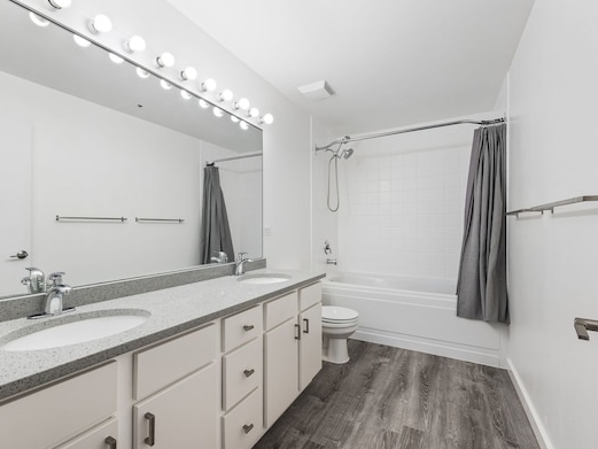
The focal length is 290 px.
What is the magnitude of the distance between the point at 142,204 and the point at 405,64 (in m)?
2.09

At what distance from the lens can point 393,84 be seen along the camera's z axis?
251cm

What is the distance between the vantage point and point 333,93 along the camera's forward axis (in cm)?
265

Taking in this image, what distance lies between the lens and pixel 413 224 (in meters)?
3.51

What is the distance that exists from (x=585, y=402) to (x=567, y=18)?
149cm

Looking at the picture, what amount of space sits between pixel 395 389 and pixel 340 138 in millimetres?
2941

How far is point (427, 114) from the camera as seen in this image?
3.18 meters

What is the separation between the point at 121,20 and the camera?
1375mm

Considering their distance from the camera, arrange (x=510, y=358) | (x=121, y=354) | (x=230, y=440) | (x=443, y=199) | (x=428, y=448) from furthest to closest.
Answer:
(x=443, y=199) → (x=510, y=358) → (x=428, y=448) → (x=230, y=440) → (x=121, y=354)

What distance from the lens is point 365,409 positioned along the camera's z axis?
5.91ft

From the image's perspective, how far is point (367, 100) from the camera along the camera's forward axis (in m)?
2.82

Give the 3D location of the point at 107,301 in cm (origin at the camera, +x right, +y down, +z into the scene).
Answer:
(-85, 34, 124)

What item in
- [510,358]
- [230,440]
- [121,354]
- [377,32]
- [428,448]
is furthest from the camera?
[510,358]

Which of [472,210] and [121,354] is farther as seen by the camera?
[472,210]

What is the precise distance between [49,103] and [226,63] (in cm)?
121

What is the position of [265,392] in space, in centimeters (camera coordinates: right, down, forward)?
(-17, 87, 146)

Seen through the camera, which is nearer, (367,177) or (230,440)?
(230,440)

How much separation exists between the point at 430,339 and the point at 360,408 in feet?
3.80

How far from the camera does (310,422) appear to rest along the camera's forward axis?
1.67m

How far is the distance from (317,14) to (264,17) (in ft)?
1.03

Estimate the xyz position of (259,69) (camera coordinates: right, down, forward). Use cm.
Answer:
(-31, -121, 228)

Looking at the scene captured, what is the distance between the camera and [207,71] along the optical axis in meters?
1.87

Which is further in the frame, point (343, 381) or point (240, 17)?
point (343, 381)
